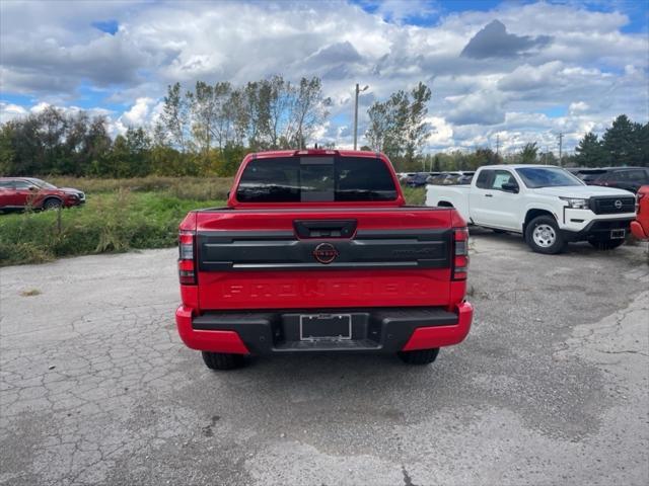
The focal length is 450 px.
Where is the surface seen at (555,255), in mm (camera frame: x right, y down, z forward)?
(4643, 255, 9055)

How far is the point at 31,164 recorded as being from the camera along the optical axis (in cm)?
5650

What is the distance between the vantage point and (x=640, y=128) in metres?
66.9

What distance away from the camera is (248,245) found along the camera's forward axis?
9.82ft

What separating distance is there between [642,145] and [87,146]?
256 ft

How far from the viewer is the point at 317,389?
12.0 feet

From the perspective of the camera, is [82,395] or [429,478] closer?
[429,478]

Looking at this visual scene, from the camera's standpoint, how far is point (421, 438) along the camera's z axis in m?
2.96

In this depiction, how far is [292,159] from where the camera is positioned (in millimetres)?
4402

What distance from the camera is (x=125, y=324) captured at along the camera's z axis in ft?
17.5

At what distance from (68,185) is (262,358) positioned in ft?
118

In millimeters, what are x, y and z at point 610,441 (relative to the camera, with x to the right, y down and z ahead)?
(1862, 1295, 2924)

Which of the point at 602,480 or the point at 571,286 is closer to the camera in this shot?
the point at 602,480

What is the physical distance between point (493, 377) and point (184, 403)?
101 inches

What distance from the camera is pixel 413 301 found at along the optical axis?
3.15 metres

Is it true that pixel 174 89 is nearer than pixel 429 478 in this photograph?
No

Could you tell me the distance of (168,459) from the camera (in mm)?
2773

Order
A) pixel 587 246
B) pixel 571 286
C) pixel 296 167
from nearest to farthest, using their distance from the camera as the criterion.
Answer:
pixel 296 167 < pixel 571 286 < pixel 587 246

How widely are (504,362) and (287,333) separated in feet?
7.35

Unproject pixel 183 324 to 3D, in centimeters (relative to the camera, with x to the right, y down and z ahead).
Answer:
(-97, 56, 309)

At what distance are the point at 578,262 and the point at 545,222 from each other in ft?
3.56

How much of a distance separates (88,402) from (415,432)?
2489mm

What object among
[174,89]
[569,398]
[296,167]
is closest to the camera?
[569,398]
